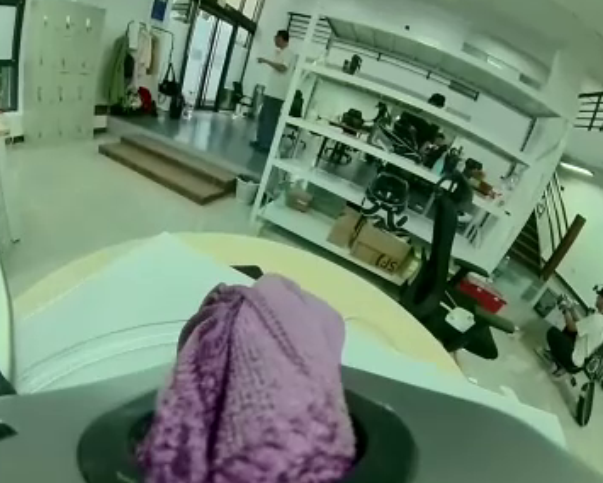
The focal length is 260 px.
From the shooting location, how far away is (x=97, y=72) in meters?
2.328

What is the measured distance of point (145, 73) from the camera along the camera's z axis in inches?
123.28

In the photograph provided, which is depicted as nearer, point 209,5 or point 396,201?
point 396,201

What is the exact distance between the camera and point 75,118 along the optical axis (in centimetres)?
233.6

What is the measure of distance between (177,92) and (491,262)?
5381 mm

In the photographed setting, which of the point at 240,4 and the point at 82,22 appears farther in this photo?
the point at 240,4

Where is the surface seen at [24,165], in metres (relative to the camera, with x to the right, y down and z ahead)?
(-2.864, -0.786, 1.676)

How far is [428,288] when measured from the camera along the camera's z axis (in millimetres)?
1299

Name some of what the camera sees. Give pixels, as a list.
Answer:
- cloth (257, 385)

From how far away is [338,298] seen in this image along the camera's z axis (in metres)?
0.702

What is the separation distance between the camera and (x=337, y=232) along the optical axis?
2.217 meters

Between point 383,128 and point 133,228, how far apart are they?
214.9cm

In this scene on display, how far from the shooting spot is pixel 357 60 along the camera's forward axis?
177.2 cm

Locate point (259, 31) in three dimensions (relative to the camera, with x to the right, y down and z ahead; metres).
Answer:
(-0.996, -6.051, 6.024)

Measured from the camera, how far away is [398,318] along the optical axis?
0.694m

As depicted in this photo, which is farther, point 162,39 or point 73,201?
point 162,39

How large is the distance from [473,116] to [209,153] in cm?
710.4

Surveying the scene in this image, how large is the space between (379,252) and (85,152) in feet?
11.444
